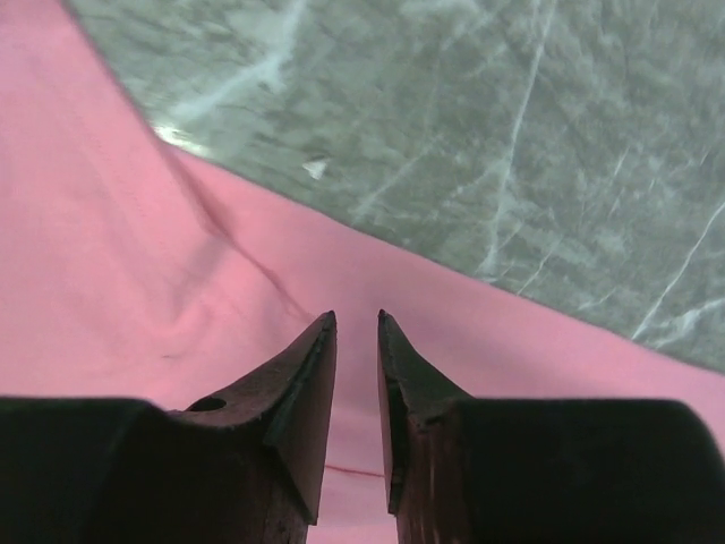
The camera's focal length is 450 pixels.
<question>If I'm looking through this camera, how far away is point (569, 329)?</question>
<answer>9.2 inches</answer>
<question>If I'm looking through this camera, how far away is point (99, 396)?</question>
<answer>6.5 inches</answer>
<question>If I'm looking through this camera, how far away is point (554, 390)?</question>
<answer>9.3 inches</answer>
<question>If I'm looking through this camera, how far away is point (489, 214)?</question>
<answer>8.2 inches</answer>
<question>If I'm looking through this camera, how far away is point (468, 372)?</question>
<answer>8.6 inches</answer>
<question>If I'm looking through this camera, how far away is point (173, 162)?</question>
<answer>6.3 inches</answer>
